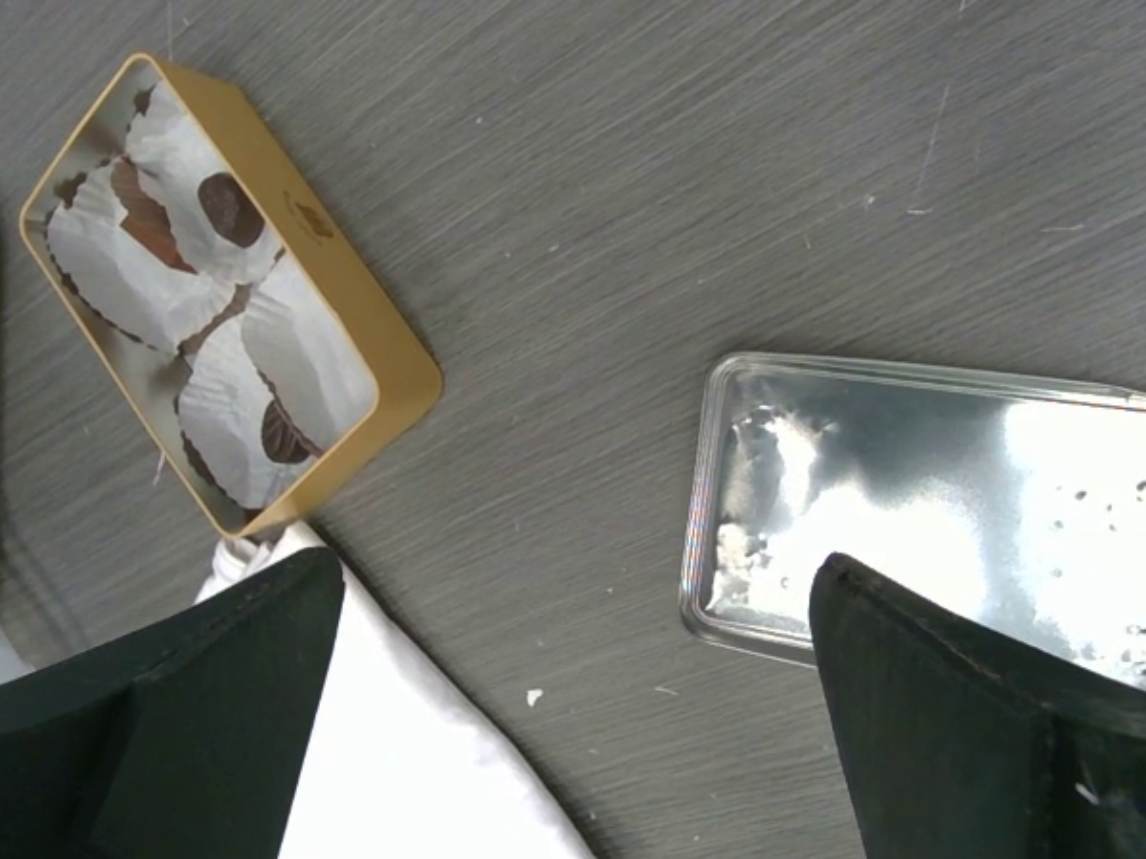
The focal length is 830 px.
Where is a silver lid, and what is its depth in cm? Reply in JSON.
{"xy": [970, 498], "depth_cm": 31.0}
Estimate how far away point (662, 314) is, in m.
0.339
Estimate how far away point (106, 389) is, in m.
0.454
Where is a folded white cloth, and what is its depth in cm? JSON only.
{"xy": [416, 785], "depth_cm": 39.6}
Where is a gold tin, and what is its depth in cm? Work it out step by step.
Pixel: (396, 364)
Edges: (86, 115), (346, 479)
Span in the image = sqrt((346 - 86)**2 + (479 - 115)**2) = 447 px
Physical span ~ 20.4 cm
Distance from the camera = focal length * physical span / span in the image = 830 * 20.4 / 447 = 37.9 cm
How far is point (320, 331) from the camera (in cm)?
38.1
